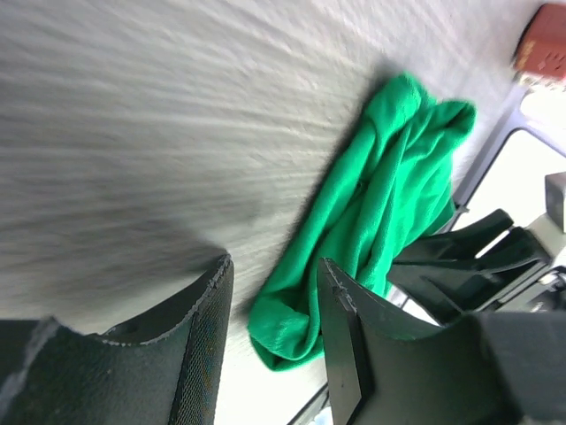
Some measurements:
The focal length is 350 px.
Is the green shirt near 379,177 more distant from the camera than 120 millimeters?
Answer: yes
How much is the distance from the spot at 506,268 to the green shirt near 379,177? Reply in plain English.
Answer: About 155 millimeters, straight-line.
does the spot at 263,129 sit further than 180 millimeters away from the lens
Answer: no
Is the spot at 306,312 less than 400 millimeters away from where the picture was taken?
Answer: yes
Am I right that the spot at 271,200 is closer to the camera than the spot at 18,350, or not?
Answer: no
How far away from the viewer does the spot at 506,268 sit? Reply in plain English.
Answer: Approximately 266 millimeters.
